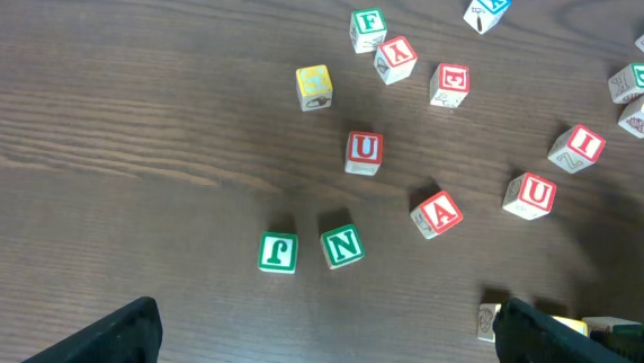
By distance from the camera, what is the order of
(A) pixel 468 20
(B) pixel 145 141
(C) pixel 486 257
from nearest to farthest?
1. (C) pixel 486 257
2. (B) pixel 145 141
3. (A) pixel 468 20

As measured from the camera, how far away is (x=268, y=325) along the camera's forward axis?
31.1 cm

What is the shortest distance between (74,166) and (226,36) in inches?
7.95

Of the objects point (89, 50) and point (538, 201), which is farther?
point (89, 50)

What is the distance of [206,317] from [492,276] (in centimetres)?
25.8

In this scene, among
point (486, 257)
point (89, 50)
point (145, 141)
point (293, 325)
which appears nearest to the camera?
point (293, 325)

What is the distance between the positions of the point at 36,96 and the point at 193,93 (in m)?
0.157

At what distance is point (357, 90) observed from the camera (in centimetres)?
38.6

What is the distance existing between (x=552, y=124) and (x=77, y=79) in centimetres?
49.7

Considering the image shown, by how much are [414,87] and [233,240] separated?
243 mm

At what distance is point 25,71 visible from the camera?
0.379 meters

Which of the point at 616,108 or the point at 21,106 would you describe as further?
the point at 616,108

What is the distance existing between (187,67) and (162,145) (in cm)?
9.2

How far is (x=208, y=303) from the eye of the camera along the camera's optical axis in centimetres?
31.4

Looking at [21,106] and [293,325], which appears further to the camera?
[21,106]

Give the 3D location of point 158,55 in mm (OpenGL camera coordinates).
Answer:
(-174, 133, -391)

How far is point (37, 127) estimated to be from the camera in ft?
1.179

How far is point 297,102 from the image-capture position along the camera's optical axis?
379mm

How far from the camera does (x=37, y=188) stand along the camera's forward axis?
0.340 m

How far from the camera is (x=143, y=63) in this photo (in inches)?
15.25

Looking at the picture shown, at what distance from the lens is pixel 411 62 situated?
36.7cm

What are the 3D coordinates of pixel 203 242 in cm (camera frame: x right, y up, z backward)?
(-10.7, -5.6, -33.0)

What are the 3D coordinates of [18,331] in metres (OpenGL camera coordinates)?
(-0.253, -0.125, -0.301)
